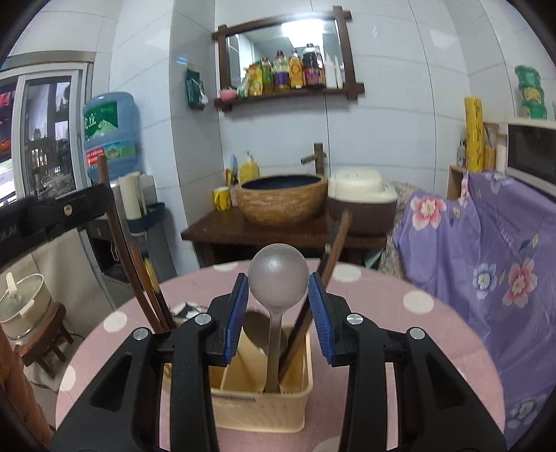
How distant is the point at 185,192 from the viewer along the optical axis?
87.5cm

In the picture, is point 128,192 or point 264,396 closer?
point 264,396

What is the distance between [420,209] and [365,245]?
0.234 meters

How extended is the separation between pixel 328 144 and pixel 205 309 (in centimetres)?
93.6

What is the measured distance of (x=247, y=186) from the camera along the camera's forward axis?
3.095ft

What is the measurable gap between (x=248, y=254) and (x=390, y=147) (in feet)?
2.936

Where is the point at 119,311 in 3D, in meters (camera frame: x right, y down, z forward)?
(-0.390, 0.211, 0.383)

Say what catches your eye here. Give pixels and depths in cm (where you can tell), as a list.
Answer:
- metal spoon (278,281): 11.7 cm
- holder (264,412)
- wooden stand (278,233): 75.1 cm
- rice cooker (361,198): 58.9 cm
- purple floral cloth (486,250)
- pink dotted cloth (443,327): 27.2 cm

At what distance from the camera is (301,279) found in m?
0.121

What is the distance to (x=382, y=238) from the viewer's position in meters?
0.643

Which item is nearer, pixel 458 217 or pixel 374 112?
pixel 458 217

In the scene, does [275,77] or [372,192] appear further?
[275,77]

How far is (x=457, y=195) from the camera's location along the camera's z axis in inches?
33.13

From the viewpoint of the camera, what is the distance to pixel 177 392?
42 mm

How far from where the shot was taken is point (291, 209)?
0.742 meters

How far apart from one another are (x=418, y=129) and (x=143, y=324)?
133.6cm

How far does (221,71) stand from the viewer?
0.952 meters

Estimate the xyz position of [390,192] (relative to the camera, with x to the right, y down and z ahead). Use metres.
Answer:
(0.359, -0.104, 0.611)
